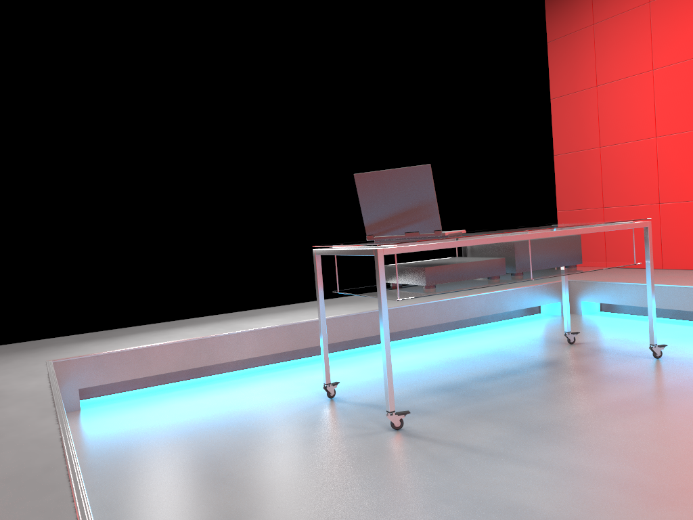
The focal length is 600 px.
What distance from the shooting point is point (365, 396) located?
8.82 ft

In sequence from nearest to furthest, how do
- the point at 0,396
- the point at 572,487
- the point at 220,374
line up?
the point at 572,487, the point at 0,396, the point at 220,374

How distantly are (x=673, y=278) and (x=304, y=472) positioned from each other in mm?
3156

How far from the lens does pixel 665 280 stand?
3917mm

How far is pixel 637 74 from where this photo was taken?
15.1 feet

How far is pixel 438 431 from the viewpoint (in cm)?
217

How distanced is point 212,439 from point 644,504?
147 centimetres

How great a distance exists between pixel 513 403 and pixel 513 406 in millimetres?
43

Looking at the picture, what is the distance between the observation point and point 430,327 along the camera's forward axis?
4.03m

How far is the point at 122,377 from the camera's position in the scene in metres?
2.92

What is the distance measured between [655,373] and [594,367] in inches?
10.6

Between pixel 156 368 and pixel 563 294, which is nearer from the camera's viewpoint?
pixel 156 368

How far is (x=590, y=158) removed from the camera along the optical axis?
5059mm

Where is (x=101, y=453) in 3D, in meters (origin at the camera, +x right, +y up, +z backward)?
(-0.90, -0.71, -2.22)

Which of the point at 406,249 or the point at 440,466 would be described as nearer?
the point at 440,466

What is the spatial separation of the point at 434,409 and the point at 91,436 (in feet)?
4.57

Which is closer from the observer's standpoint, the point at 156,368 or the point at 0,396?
the point at 0,396

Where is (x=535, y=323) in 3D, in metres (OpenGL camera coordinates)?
(1.29, -0.44, -4.10)

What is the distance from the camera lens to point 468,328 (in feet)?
13.5

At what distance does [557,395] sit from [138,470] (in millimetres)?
1651

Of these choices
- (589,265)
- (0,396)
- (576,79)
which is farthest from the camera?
(576,79)

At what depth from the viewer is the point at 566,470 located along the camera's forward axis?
1767mm

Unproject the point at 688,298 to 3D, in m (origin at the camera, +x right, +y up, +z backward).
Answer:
(2.05, -0.23, -3.59)
